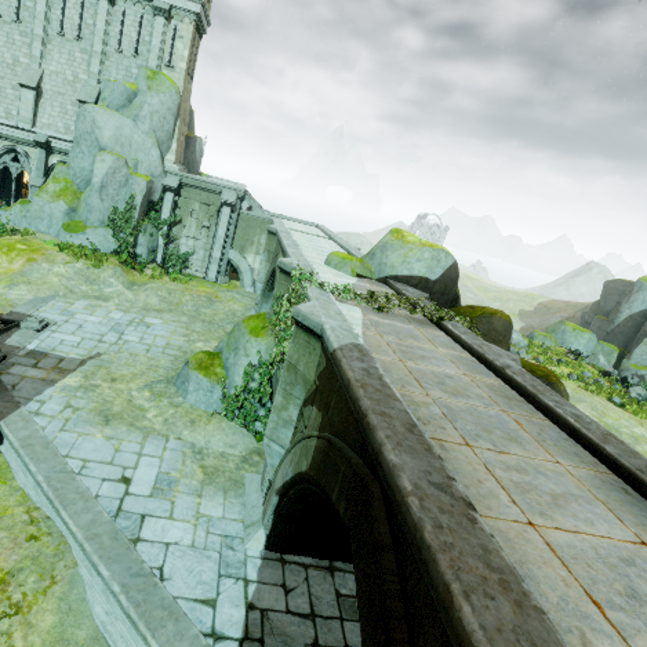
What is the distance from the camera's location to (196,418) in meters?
12.8

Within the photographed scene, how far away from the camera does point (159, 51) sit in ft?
76.4

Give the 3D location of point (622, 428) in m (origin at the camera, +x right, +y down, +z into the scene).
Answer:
(15.03, 5.21, 24.61)

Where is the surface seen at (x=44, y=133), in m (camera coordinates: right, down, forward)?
(-16.03, -10.95, 23.16)

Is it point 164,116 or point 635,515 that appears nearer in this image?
point 635,515

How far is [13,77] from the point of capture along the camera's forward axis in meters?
22.4

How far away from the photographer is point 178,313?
68.6 feet

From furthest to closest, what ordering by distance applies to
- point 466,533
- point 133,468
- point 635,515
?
point 133,468, point 635,515, point 466,533

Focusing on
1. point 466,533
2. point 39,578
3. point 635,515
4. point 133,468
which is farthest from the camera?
point 133,468

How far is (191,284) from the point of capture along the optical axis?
1012 inches

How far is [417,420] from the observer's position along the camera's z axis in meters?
6.16

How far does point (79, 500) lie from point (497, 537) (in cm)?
835

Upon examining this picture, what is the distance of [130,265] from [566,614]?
79.1 feet

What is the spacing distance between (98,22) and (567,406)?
28.3 meters

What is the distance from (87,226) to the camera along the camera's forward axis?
2318 cm

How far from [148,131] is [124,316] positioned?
11682 mm

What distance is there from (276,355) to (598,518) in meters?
8.46

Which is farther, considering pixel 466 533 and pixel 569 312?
pixel 569 312

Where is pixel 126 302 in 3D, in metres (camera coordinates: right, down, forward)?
(-9.52, -1.02, 20.27)

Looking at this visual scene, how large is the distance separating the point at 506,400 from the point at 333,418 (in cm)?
308

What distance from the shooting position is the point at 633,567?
457 cm

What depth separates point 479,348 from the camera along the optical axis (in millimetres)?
9893

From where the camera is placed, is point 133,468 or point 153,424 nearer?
point 133,468
